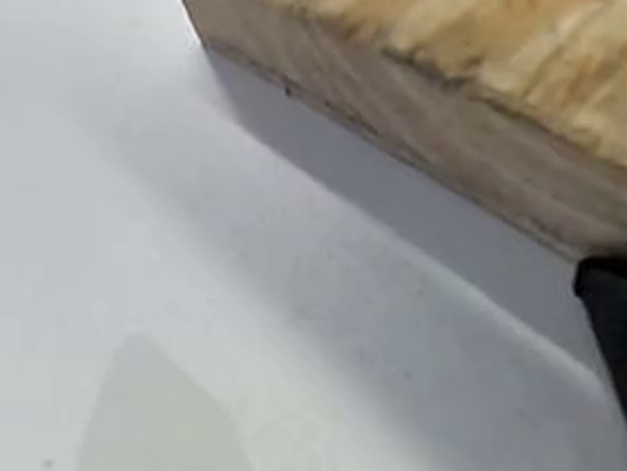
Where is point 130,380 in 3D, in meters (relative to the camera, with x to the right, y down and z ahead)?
(-0.031, 0.025, 0.111)

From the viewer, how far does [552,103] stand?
8.7cm

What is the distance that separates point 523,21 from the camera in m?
0.097

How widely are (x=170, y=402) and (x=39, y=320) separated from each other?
0.115 feet

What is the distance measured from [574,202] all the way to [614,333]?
0.069 feet

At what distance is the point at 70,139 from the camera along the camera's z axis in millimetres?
155

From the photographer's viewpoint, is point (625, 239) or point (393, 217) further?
point (393, 217)

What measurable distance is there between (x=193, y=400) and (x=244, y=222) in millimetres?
37

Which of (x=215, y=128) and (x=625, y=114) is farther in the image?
(x=215, y=128)

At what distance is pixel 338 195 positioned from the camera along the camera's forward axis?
0.127 m

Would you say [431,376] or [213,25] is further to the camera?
[213,25]

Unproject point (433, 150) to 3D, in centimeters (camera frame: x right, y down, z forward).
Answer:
(1.9, -1.3, 11.2)

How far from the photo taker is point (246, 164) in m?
0.138

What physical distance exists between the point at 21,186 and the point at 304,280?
0.075 meters

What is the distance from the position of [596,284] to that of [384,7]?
0.053 metres

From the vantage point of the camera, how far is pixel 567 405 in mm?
96

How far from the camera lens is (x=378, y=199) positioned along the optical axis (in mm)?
124

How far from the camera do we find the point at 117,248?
0.132 m

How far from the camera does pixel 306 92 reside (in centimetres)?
13.8

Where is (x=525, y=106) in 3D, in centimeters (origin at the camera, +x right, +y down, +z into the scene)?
(2.5, -1.6, 8.9)

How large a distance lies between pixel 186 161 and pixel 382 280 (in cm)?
5.3
